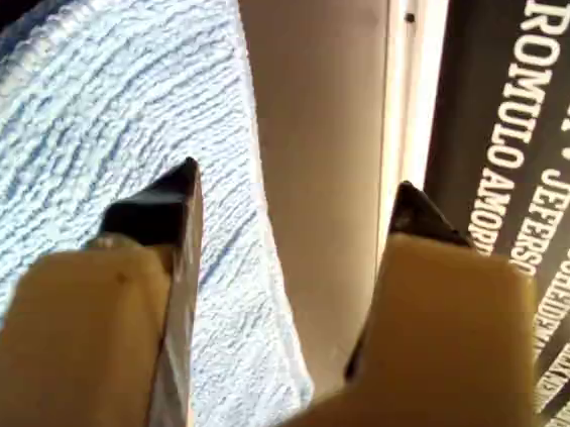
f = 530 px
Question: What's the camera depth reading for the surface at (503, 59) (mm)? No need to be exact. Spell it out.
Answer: three hundred fifty-six millimetres

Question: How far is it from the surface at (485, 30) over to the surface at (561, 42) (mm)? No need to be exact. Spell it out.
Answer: forty-five millimetres

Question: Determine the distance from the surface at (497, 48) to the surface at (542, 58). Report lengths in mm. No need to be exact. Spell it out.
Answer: twenty-eight millimetres

